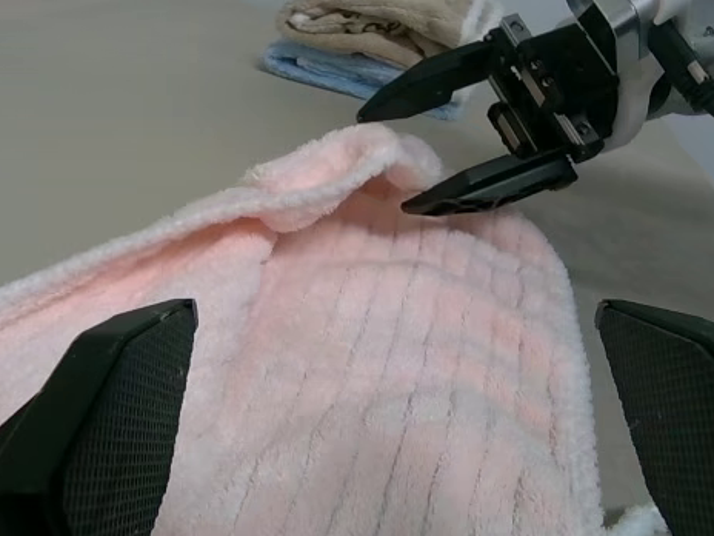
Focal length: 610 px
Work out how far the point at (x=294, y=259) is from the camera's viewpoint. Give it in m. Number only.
0.239
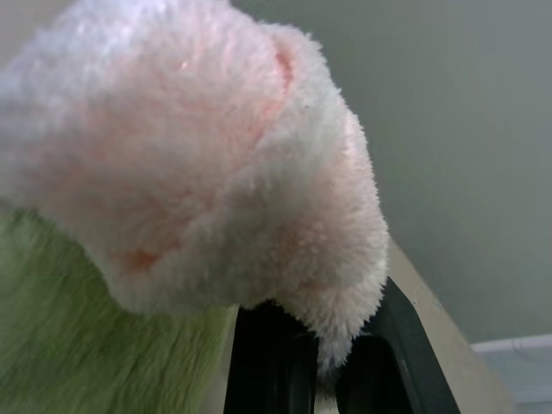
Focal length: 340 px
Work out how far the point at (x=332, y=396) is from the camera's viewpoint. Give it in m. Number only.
0.067
